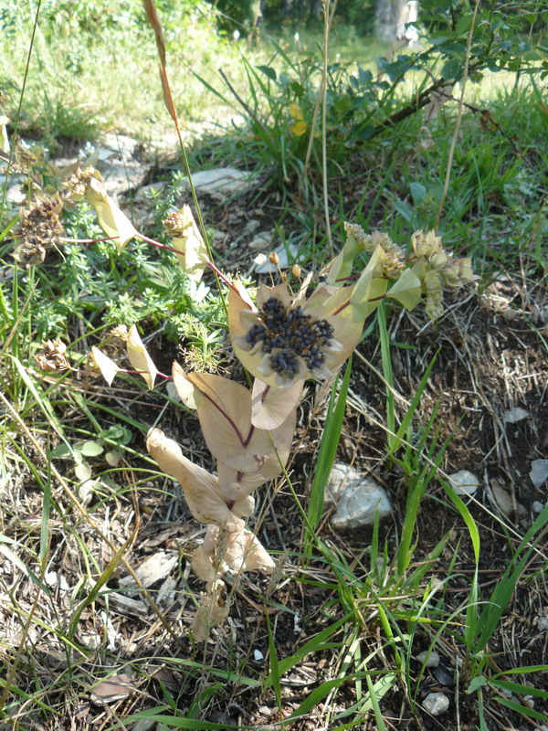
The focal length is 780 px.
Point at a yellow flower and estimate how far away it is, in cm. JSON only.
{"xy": [293, 333], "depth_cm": 39.1}
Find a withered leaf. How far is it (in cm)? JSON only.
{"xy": [237, 425], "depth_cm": 47.6}
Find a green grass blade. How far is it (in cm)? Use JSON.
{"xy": [386, 376], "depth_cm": 58.4}
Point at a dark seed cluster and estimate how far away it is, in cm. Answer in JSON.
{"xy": [290, 337], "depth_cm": 39.0}
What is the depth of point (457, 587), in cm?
55.7
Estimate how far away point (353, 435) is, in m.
0.610
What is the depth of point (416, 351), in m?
0.643
